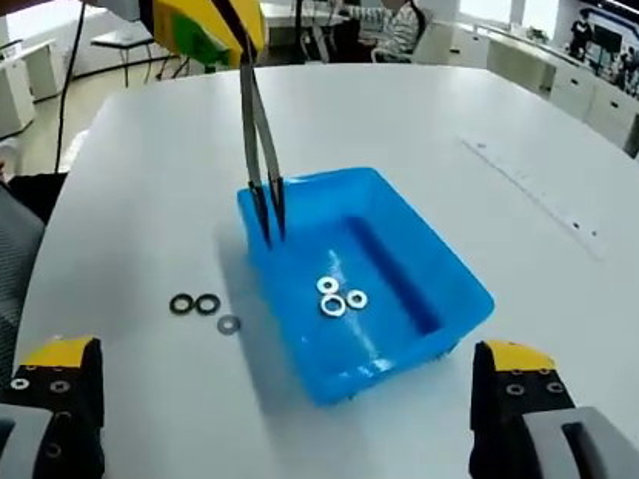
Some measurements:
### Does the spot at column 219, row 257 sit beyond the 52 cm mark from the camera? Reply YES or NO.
NO

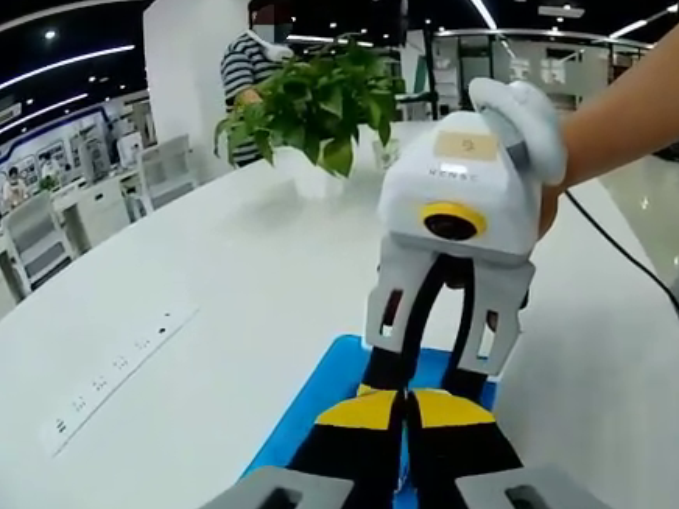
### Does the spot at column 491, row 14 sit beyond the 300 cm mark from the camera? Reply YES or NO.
YES

